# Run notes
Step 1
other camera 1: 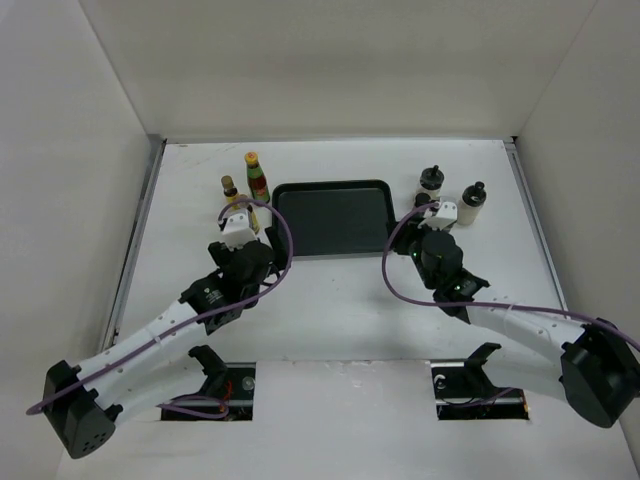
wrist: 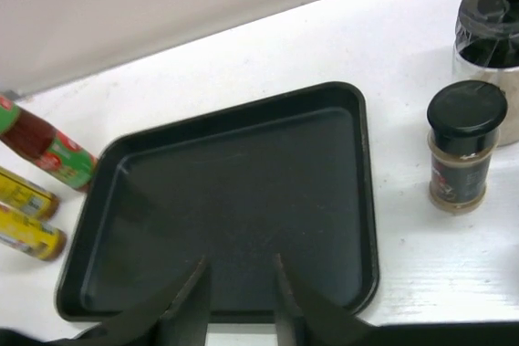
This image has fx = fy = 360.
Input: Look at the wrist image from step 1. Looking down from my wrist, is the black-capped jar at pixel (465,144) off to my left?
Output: No.
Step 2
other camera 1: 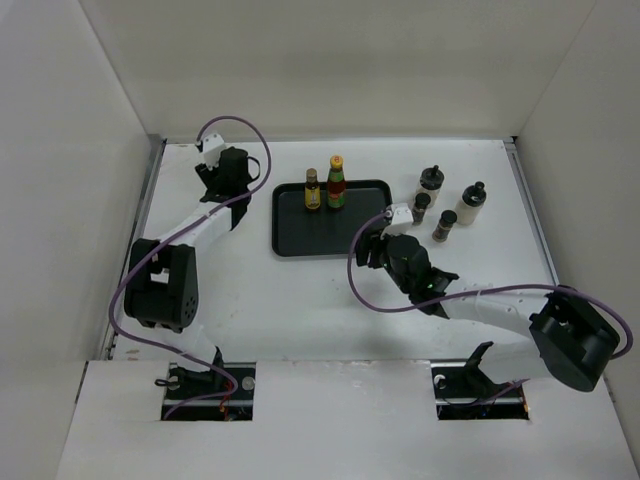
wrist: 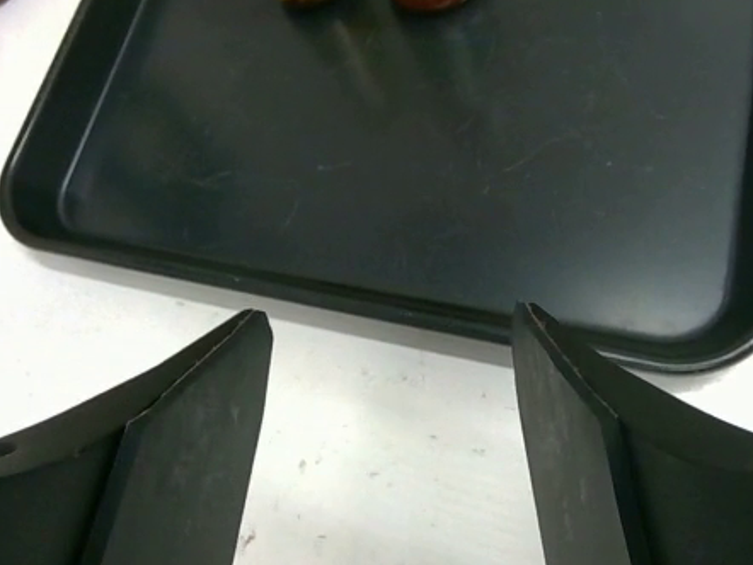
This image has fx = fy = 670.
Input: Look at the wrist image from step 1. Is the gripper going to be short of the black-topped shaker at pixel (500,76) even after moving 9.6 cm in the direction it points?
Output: Yes.
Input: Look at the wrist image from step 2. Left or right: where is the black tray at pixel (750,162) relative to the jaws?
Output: right
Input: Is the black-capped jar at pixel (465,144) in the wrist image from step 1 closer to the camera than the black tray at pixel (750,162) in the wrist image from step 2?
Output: Yes.
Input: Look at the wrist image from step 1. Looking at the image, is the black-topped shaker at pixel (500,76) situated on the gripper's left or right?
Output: right
